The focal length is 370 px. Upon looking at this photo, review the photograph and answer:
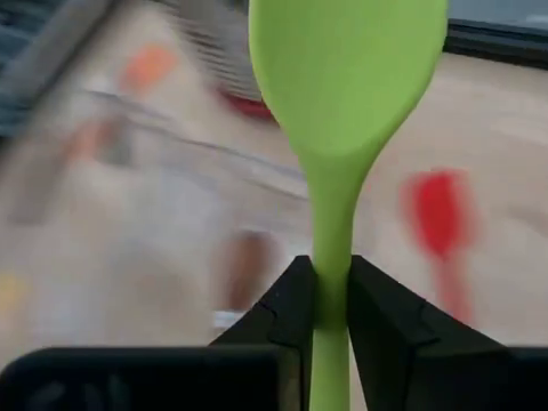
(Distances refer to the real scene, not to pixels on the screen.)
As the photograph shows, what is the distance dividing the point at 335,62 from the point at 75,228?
515 millimetres

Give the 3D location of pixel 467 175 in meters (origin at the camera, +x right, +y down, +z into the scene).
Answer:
(0.152, -0.024, 0.281)

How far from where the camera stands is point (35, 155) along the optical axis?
0.681 meters

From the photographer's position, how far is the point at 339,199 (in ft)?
0.292

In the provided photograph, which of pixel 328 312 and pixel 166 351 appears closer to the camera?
pixel 166 351

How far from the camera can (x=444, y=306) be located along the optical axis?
0.249 metres

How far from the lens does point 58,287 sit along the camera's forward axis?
47.1cm

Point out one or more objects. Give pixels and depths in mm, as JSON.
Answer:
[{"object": "light green spoon", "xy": [344, 69], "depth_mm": 85}]

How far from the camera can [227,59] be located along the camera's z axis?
0.348 m

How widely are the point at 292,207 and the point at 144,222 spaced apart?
19.9 centimetres

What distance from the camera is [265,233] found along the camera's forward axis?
0.351 m

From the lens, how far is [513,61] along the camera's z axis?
300 millimetres

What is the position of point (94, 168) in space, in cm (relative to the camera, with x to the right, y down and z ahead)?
(-26.7, -5.5, 55.7)

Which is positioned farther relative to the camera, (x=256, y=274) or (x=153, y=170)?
(x=153, y=170)

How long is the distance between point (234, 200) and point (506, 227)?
249mm

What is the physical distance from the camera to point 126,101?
60.4 centimetres

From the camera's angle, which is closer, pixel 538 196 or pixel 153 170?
pixel 538 196

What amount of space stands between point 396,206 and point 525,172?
96 mm
